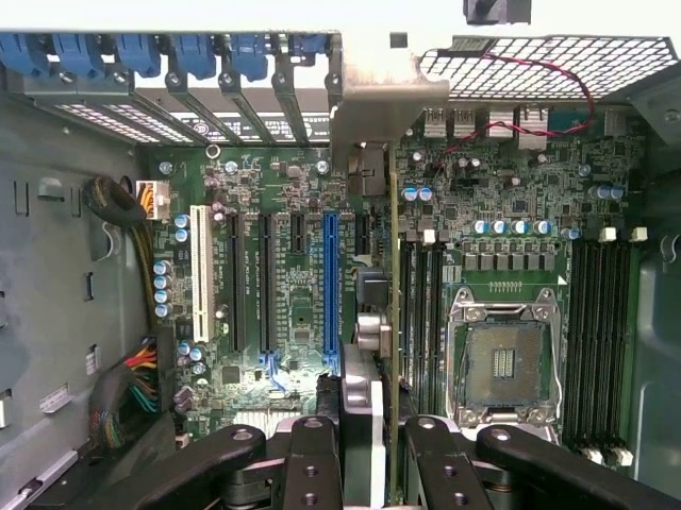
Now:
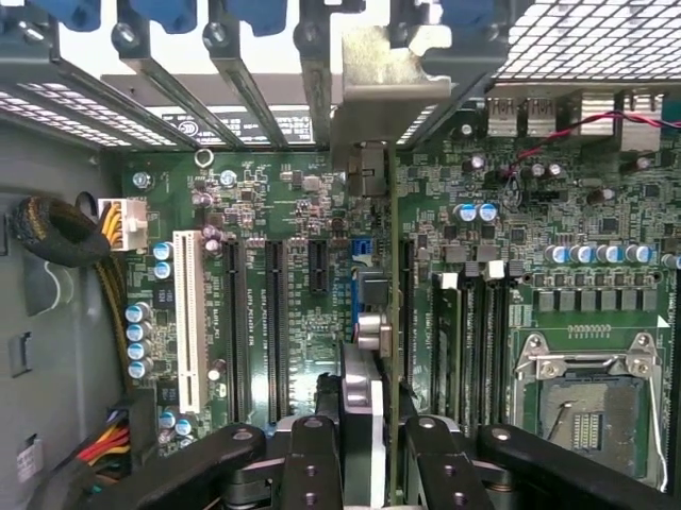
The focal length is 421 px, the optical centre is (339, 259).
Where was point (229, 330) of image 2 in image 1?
[231, 282]
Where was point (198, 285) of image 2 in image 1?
[208, 247]
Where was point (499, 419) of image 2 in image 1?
[435, 352]
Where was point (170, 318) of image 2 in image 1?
[186, 272]
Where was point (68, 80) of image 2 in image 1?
[134, 103]
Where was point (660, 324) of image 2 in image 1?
[560, 282]
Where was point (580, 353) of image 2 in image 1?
[497, 303]
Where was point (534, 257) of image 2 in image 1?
[463, 229]
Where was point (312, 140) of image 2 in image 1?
[294, 139]
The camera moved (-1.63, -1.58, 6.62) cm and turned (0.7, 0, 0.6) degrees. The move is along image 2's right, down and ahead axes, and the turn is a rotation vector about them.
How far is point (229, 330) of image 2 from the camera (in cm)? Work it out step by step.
Match in image 1: (231, 282)
Lens distortion: small
Without the rotation = (231, 282) rotated by (-0.7, 0, -0.6) degrees = (231, 288)
Disparity in y = 288 - 330 = -42 px
Pixels from centre = 288 - 259 = 29 px
Depth = (focal length · move down - pixels from centre · move ahead) / disparity = (421 · (-1.58) - 29 · 6.62) / (-42) = (-665.18 - 191.98) / (-42) = -857.16 / (-42) = 20.4 cm
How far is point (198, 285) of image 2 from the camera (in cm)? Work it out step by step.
Match in image 1: (208, 247)
Lens distortion: small
Without the rotation = (208, 247) rotated by (-0.7, 0, -0.6) degrees = (208, 254)
Disparity in y = 254 - 285 = -31 px
Pixels from centre = 254 - 259 = -5 px
Depth = (focal length · move down - pixels from centre · move ahead) / disparity = (421 · (-1.58) - (-5) · 6.62) / (-31) = (-665.18 - (-33.1)) / (-31) = -632.08 / (-31) = 20.4 cm
